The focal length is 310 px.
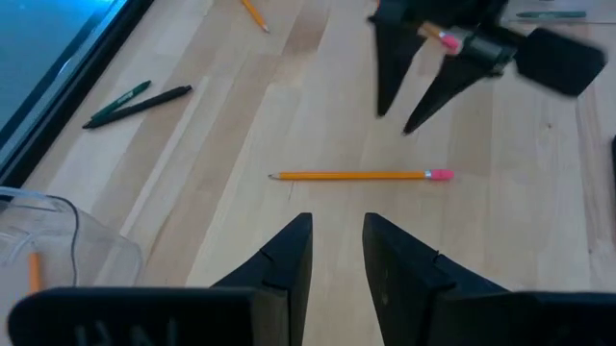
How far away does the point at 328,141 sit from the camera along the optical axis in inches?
14.72

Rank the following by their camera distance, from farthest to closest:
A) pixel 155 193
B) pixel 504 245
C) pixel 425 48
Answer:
pixel 425 48 → pixel 155 193 → pixel 504 245

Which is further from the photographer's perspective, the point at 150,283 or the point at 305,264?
the point at 150,283

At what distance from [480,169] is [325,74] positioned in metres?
0.23

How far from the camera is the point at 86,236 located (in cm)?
33.9

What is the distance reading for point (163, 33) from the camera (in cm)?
47.4

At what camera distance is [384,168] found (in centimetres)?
35.4

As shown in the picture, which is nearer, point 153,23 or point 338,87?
point 338,87

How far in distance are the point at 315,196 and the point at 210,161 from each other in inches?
5.24

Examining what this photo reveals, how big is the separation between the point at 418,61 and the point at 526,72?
0.27m

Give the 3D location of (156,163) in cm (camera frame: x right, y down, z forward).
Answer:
(-18.6, -1.5, 37.5)

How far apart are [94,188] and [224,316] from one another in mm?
410

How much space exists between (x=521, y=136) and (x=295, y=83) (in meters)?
0.28

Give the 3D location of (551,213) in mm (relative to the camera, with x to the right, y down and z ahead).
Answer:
(252, 39, 322)

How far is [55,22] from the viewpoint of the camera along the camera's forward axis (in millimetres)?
490

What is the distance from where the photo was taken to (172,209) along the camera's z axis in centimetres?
34.8

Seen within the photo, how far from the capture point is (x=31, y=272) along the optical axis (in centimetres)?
32.4

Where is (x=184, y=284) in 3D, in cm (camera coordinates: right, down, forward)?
(-12.7, 10.9, 31.3)

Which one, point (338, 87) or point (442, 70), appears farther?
point (338, 87)

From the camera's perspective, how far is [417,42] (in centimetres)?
20.8

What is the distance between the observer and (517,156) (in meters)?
0.35

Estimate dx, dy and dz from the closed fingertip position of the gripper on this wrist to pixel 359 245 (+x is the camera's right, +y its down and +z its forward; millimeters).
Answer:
(40, 52, 210)

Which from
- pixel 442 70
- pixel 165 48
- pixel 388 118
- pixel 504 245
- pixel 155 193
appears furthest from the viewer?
pixel 165 48

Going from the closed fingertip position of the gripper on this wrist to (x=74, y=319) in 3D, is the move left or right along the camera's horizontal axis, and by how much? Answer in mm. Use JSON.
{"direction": "left", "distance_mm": 37}

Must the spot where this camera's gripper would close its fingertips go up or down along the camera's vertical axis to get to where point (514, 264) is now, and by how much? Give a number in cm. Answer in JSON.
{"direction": "down", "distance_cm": 6.8}

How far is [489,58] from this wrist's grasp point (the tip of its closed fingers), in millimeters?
151

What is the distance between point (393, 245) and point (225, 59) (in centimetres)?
43.3
